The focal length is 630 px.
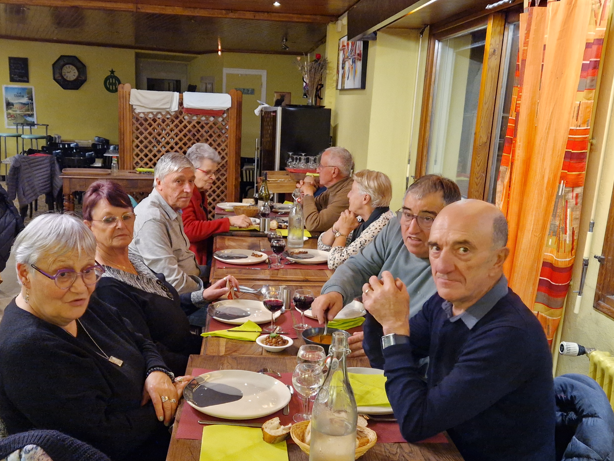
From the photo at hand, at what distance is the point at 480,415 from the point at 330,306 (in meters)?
0.86

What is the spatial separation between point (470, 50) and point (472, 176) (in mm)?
1021

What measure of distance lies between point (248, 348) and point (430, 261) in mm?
657

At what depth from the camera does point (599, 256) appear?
244 cm

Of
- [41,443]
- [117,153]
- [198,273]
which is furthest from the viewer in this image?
[117,153]

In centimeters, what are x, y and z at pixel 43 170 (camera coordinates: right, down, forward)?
(-323, -72, 757)

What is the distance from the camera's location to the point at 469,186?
13.7 ft

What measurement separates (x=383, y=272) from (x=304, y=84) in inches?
274

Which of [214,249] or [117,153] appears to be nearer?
[214,249]

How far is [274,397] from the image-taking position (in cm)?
159

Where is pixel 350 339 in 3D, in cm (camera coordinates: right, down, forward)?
(15, 37, 211)

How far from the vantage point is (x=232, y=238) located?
3.94 meters

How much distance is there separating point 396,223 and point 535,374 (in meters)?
1.30

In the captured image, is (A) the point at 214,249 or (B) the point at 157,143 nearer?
(A) the point at 214,249

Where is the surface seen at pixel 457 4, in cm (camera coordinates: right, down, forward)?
(89, -134, 388)

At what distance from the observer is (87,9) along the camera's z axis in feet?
22.7

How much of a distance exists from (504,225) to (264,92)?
10.9 m

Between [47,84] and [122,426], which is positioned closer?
[122,426]

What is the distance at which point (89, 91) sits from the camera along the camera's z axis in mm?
11857

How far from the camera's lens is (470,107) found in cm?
455

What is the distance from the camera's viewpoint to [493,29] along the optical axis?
3.86 metres

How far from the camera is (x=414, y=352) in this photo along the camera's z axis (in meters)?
1.92

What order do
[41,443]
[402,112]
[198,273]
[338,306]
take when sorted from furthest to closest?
[402,112]
[198,273]
[338,306]
[41,443]
